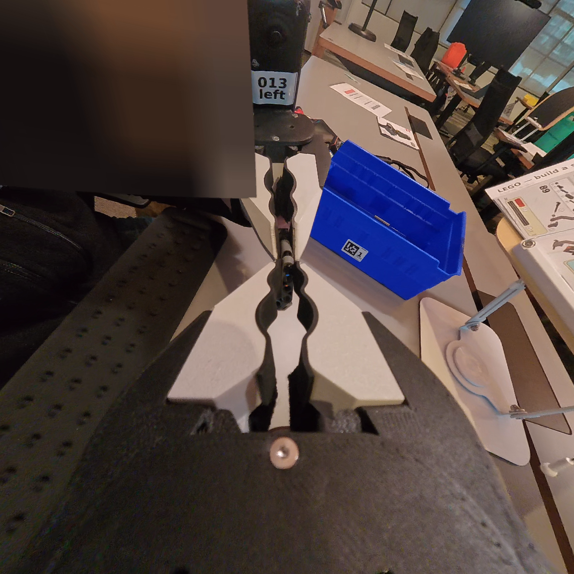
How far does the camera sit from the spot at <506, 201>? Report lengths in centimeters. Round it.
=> 34 centimeters
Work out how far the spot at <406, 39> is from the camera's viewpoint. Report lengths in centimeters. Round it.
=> 433 centimeters
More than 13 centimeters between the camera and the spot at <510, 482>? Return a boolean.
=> True
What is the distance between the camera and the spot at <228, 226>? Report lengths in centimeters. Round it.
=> 40 centimeters
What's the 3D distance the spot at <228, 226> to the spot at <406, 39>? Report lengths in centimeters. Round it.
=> 628 centimeters
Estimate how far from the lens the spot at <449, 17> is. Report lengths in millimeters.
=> 4737 millimeters
